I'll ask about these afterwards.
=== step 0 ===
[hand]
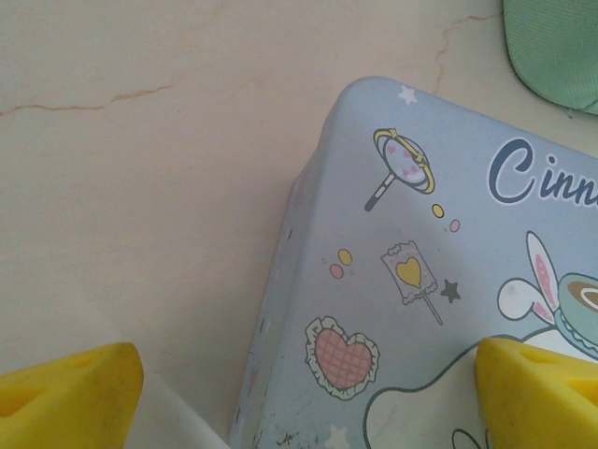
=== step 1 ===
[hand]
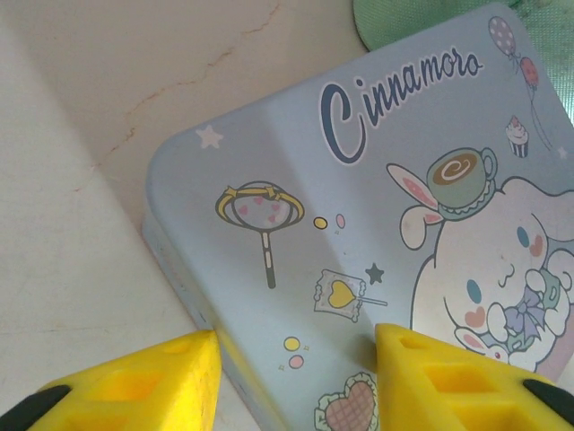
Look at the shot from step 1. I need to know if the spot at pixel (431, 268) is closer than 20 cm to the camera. Yes
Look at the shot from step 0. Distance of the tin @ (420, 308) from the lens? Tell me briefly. Around 9.0 cm.
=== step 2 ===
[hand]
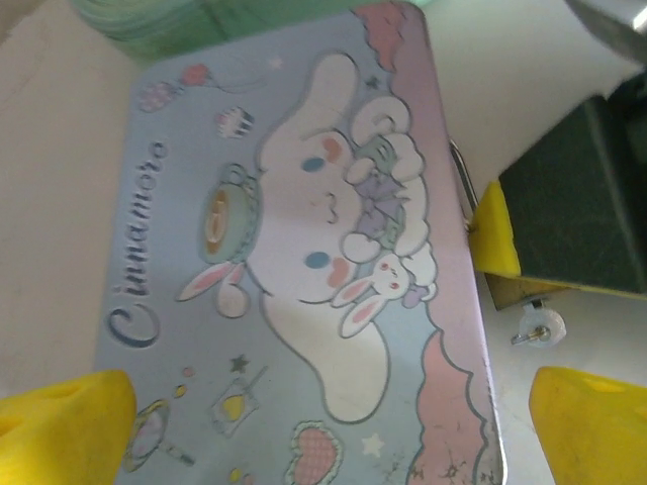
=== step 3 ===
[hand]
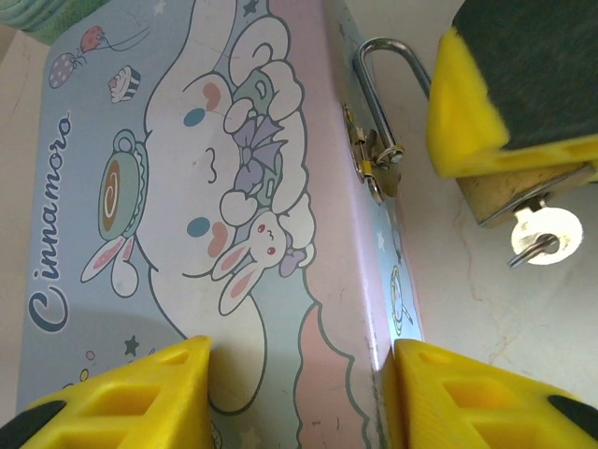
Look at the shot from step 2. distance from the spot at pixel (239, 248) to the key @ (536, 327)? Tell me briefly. ~12.8 cm
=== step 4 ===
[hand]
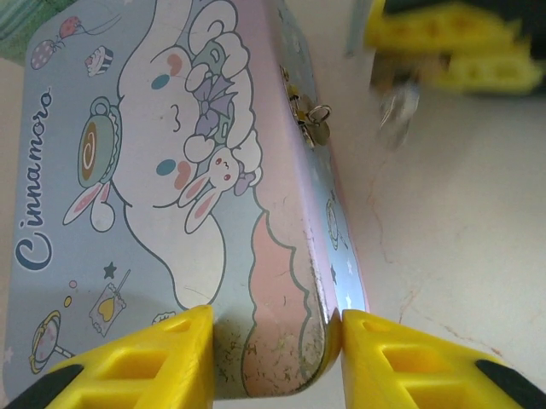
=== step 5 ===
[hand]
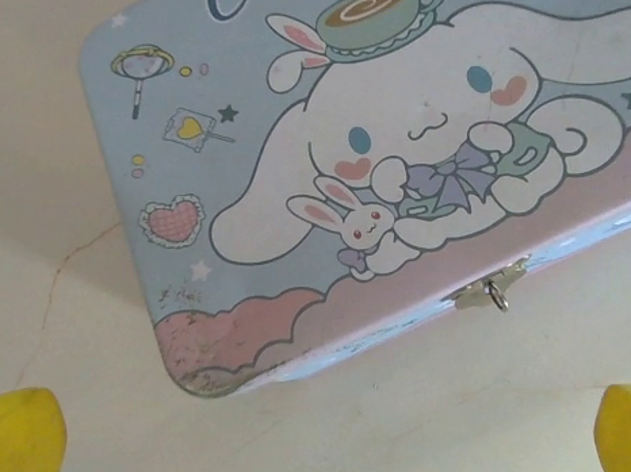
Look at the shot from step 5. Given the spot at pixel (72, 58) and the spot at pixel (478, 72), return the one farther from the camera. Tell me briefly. Looks like the spot at pixel (72, 58).
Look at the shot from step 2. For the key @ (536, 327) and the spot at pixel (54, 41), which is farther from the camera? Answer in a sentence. The spot at pixel (54, 41) is further away.
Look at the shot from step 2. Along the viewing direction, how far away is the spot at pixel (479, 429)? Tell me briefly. Somewhere near 10.2 cm.
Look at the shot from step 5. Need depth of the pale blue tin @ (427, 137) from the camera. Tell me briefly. Approximately 13.5 cm.
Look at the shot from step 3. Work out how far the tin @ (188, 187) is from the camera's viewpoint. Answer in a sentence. It's 10.6 cm away.
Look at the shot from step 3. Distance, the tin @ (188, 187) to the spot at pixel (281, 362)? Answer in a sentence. It's about 5.6 cm.
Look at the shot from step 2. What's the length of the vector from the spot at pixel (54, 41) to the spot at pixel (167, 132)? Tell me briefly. Looks like 27.7 cm.
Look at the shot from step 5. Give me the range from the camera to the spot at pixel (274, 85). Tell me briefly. 15.3 cm from the camera.
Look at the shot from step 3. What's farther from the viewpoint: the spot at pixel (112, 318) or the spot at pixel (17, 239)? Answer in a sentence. The spot at pixel (17, 239) sits farther back.
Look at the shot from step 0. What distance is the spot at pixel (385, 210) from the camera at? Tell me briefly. Approximately 9.4 cm.
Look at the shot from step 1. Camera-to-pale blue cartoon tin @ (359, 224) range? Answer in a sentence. It's about 9.3 cm away.
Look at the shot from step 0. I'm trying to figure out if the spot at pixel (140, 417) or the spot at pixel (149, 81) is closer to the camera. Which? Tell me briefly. Should be the spot at pixel (140, 417).
